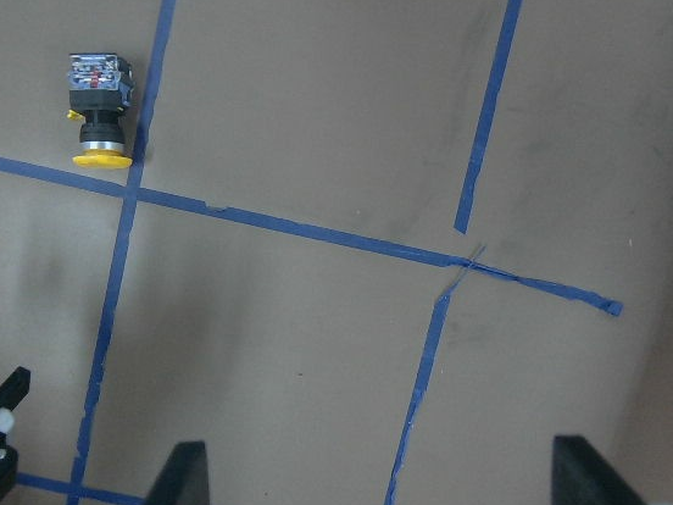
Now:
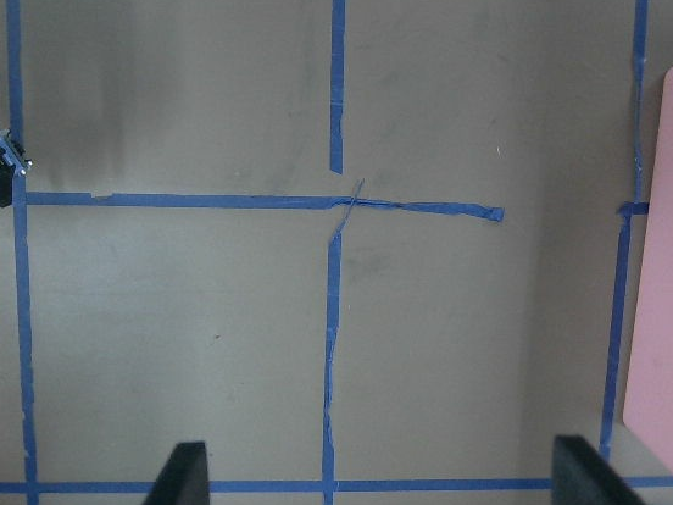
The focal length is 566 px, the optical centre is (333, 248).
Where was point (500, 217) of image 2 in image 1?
[617, 312]
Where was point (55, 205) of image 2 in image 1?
[166, 207]
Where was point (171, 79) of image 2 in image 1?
[312, 104]
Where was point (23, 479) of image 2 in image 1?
[68, 480]
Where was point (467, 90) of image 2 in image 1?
[611, 175]
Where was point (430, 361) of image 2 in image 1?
[513, 445]
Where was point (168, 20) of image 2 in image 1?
[324, 43]
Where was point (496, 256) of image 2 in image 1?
[605, 351]
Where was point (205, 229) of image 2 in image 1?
[312, 262]
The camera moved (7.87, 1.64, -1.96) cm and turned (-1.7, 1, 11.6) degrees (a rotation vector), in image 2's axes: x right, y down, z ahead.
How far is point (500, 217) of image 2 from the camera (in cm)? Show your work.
Same point in image 1: (617, 312)
Lens distortion: small
Without the rotation = (617, 312) rotated by (1.7, -1, -11.6) degrees = (610, 238)
Shift in x = 610 - 500 = 110 px
Pixels from centre = 610 - 333 = 277 px
Depth = (focal length * move right - pixels from centre * move ahead) / shift = (566 * 7.87 - 277 * (-1.96)) / 110 = (4454.42 - (-542.92)) / 110 = 4997.34 / 110 = 45.4 cm
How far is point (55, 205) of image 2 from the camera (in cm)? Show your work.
Same point in image 1: (166, 207)
Lens distortion: small
Without the rotation = (166, 207) rotated by (1.7, -1, -11.6) degrees = (148, 226)
Shift in x = 148 - 55 = 93 px
Pixels from centre = 148 - 333 = -185 px
Depth = (focal length * move right - pixels from centre * move ahead) / shift = (566 * 7.87 - (-185) * (-1.96)) / 93 = (4454.42 - 362.6) / 93 = 4091.82 / 93 = 44.0 cm
